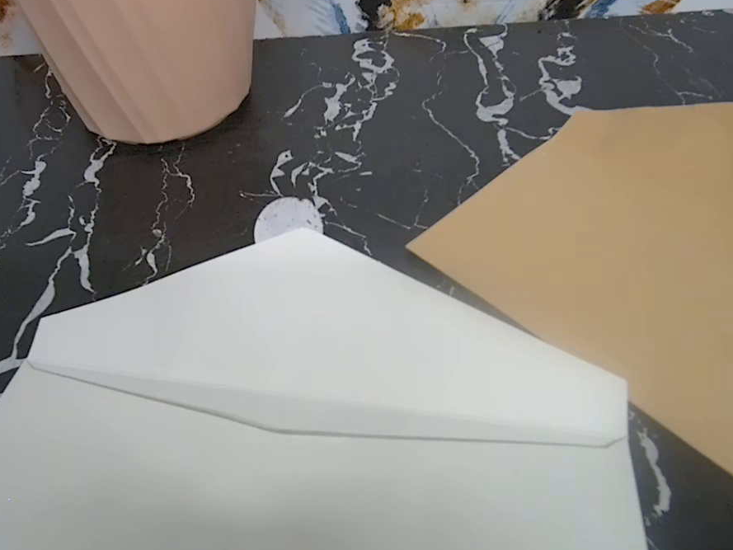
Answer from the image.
Which is closer to where the photo was taken from, the point at (482, 530) or the point at (687, 314)?
The point at (482, 530).
Distance of the point at (482, 530) relative to the point at (51, 110), in centimetres?
32.1 centimetres.
Say whether the point at (442, 298) sits closer to the lens than the point at (51, 110) does. Reply YES or NO.
YES.
the depth at the point at (486, 490), in centimetres?
17.5 centimetres.
Estimate depth: the point at (467, 183). Answer in centimetres.
28.0 centimetres.
What's the distance to the point at (310, 364) from the camera position, in centimetres?
19.4 centimetres.
